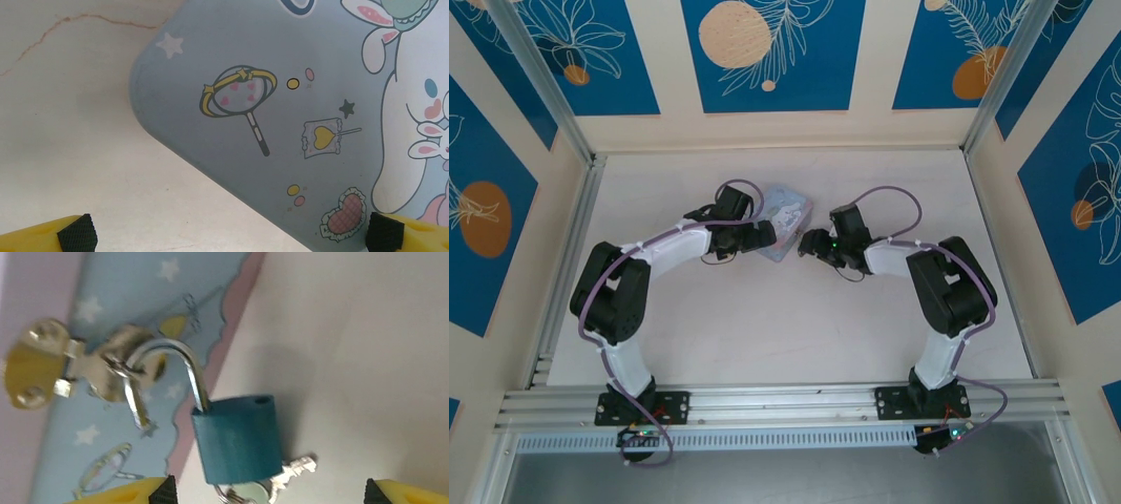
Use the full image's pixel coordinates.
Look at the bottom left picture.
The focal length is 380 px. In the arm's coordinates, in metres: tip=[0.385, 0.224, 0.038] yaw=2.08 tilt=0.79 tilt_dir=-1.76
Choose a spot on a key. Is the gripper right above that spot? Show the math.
Key: at (287, 472)
Spot straight below the gripper: (321, 473)
Error right in the image ~ -0.012 m
Error up in the image ~ -0.003 m
Image right, in the arm's axes = (cos(yaw), sin(yaw)) = (cos(2.08), sin(2.08)) = (-0.487, 0.873)
Image up, in the arm's axes = (-sin(yaw), cos(yaw)) = (-0.873, -0.487)
Move = error right * image right + error up * image up = -0.012 * (-0.487, 0.873) + (-0.003) * (-0.873, -0.487) = (0.008, -0.009) m
New position = tip + move = (0.385, 0.224) + (0.008, -0.009) = (0.393, 0.215) m
Length of the move = sqrt(0.008**2 + (-0.009)**2) = 0.012 m
Lined up (within 0.02 m)? 0.012 < 0.02, so yes
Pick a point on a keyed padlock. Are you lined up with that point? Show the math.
Keyed padlock: at (236, 440)
Spot straight below the gripper: (321, 473)
Error right in the image ~ -0.016 m
Error up in the image ~ 0.011 m
Image right, in the arm's axes = (cos(yaw), sin(yaw)) = (cos(2.08), sin(2.08)) = (-0.487, 0.873)
Image up, in the arm's axes = (-sin(yaw), cos(yaw)) = (-0.873, -0.487)
Move = error right * image right + error up * image up = -0.016 * (-0.487, 0.873) + 0.011 * (-0.873, -0.487) = (-0.002, -0.019) m
New position = tip + move = (0.385, 0.224) + (-0.002, -0.019) = (0.383, 0.205) m
Length of the move = sqrt((-0.002)**2 + (-0.019)**2) = 0.019 m
Lined up (within 0.02 m)? 0.019 < 0.02, so yes
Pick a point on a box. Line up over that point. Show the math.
Box: at (142, 273)
Spot straight below the gripper: (321, 473)
Error right in the image ~ -0.024 m
Error up in the image ~ 0.055 m
Image right, in the arm's axes = (cos(yaw), sin(yaw)) = (cos(2.08), sin(2.08)) = (-0.487, 0.873)
Image up, in the arm's axes = (-sin(yaw), cos(yaw)) = (-0.873, -0.487)
Move = error right * image right + error up * image up = -0.024 * (-0.487, 0.873) + 0.055 * (-0.873, -0.487) = (-0.036, -0.048) m
New position = tip + move = (0.385, 0.224) + (-0.036, -0.048) = (0.349, 0.176) m
Length of the move = sqrt((-0.036)**2 + (-0.048)**2) = 0.060 m
Lined up to begin with (within 0.02 m)? 0.060 >= 0.02, so no
